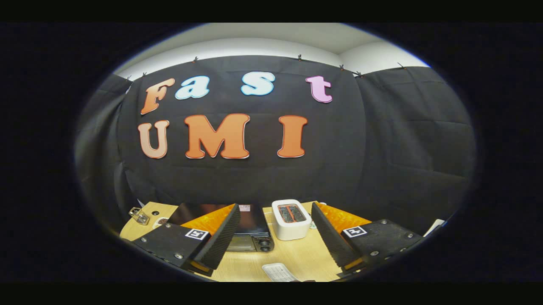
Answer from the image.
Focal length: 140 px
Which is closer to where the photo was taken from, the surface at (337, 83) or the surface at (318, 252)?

The surface at (318, 252)

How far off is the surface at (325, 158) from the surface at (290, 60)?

81.2 cm

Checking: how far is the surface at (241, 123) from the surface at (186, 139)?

34.2 cm

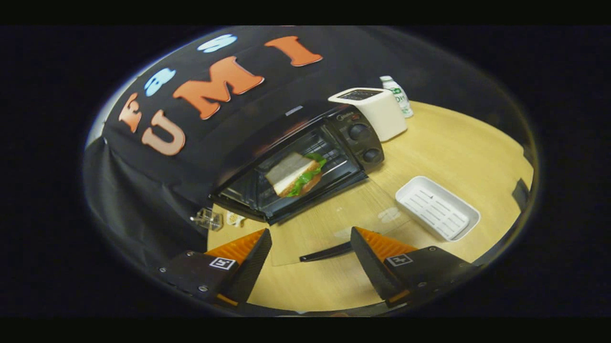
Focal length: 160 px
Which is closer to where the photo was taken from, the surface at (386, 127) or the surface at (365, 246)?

The surface at (365, 246)

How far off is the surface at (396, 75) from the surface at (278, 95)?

64.5 cm

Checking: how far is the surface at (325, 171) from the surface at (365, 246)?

26.5 cm

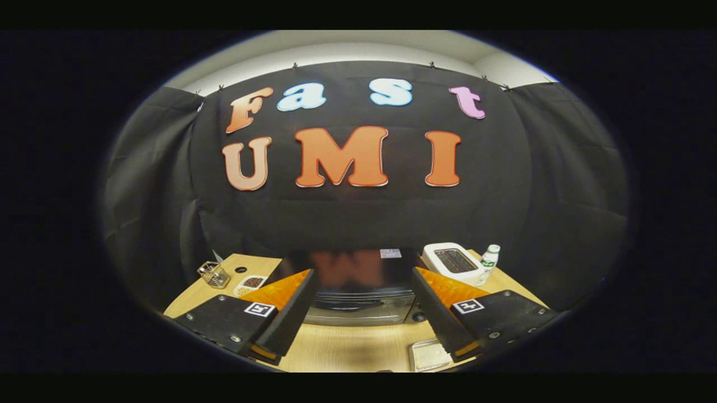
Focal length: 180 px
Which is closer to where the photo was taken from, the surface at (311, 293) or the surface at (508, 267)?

The surface at (311, 293)

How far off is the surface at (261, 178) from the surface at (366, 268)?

64.6 cm

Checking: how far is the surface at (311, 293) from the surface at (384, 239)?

66.8 cm

